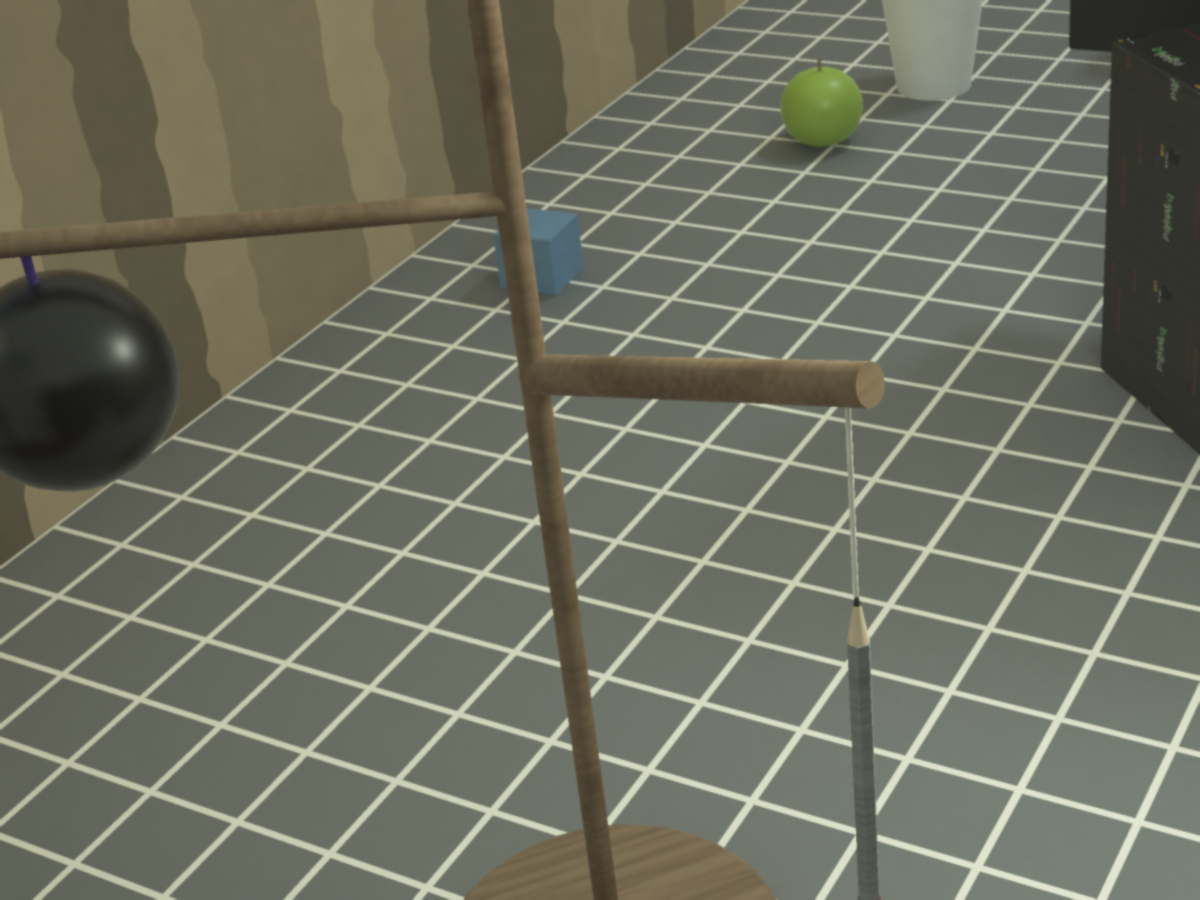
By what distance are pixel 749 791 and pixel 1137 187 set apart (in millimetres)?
408

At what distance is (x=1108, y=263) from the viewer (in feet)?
3.616

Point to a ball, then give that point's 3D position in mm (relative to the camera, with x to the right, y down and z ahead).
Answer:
(81, 380), at (-148, -20, 561)

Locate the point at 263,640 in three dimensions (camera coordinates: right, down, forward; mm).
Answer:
(-170, 96, 999)

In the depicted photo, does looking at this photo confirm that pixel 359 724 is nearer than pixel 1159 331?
Yes

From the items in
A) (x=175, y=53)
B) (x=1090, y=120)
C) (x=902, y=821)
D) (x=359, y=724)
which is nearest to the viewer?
(x=902, y=821)

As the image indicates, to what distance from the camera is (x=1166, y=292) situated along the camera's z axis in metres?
1.047

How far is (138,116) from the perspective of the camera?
1.112 metres

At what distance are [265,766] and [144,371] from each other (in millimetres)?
380

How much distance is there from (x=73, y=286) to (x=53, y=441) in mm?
46

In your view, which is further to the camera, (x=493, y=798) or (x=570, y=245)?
(x=570, y=245)

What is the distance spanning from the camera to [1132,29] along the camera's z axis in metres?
1.151

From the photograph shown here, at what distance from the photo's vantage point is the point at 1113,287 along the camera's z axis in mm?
1103

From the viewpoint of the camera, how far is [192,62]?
3.749 feet

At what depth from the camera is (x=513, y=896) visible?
2.640 feet

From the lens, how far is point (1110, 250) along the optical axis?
1.096m

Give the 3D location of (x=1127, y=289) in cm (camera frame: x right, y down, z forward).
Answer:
(29.1, -8.9, 108.8)

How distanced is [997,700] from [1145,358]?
276 millimetres
